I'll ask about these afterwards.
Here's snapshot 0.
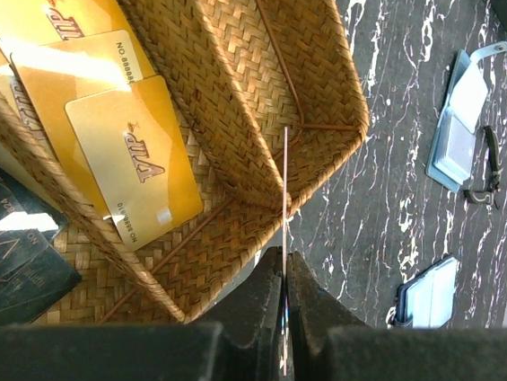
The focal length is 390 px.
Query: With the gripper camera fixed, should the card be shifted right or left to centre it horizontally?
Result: right
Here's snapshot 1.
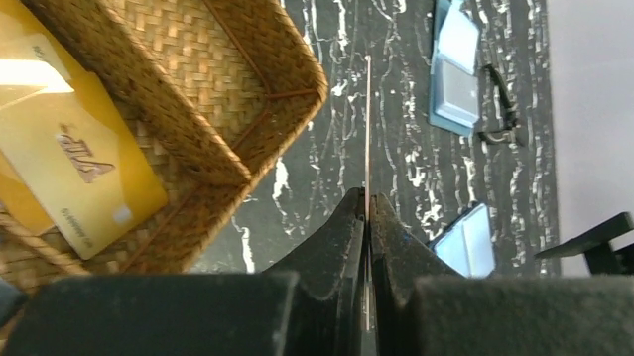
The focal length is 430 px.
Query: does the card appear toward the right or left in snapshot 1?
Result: left
